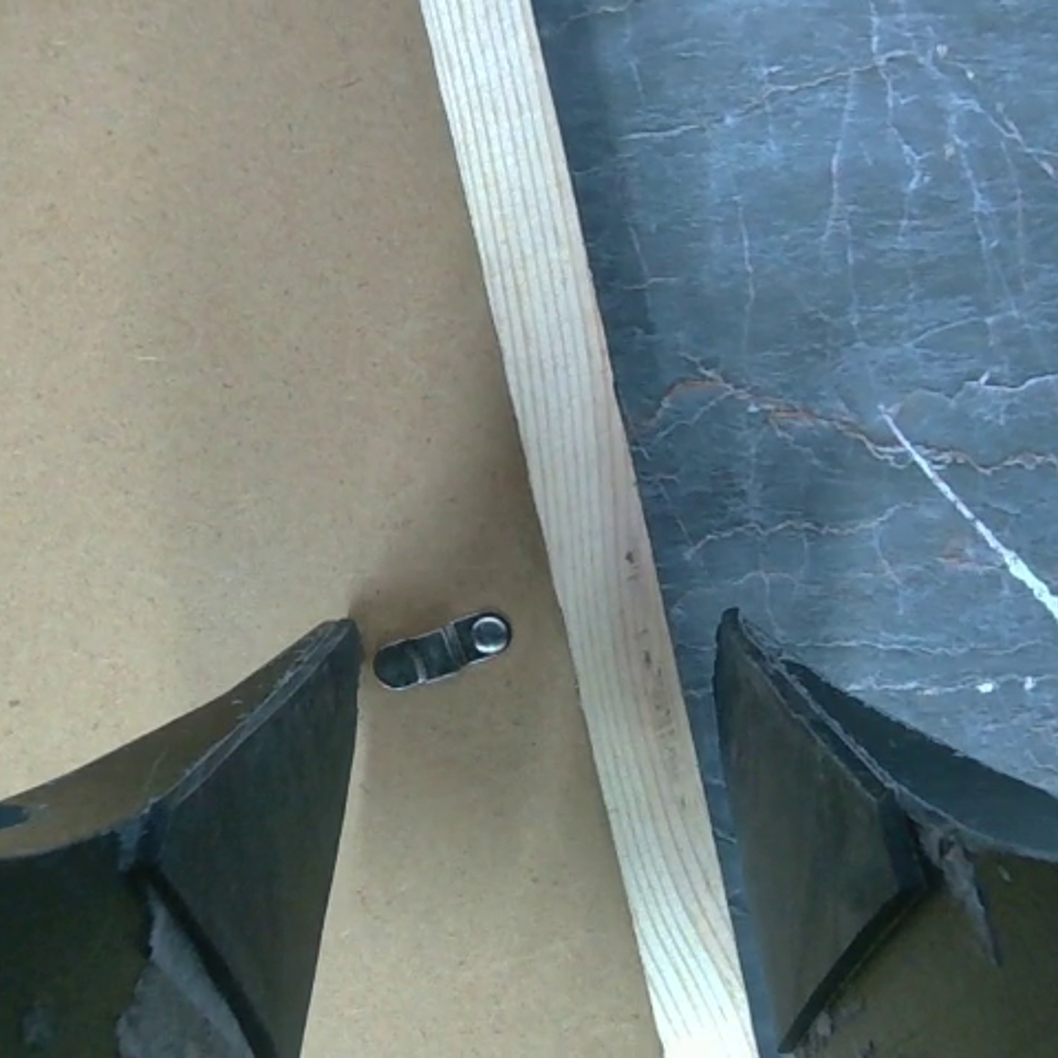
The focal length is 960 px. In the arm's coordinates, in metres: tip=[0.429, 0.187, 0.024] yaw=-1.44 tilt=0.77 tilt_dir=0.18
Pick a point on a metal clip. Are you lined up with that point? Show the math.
Metal clip: at (444, 651)
Where the gripper would land if lowered vertically: (540, 623)
Error right in the picture ≈ -0.016 m
Error up in the picture ≈ -0.005 m
Picture right, in the arm's axes = (cos(yaw), sin(yaw)) = (cos(-1.44), sin(-1.44)) = (0.130, -0.991)
Picture up, in the arm's axes = (-sin(yaw), cos(yaw)) = (0.991, 0.130)
Move = error right · picture right + error up · picture up = -0.016 · (0.130, -0.991) + (-0.005) · (0.991, 0.130) = (-0.007, 0.015) m
New position = tip + move = (0.429, 0.187) + (-0.007, 0.015) = (0.422, 0.202) m
Distance to move = √((-0.007)² + 0.015²) = 0.017 m
Lined up (within 0.02 m)? 0.017 < 0.02, so yes
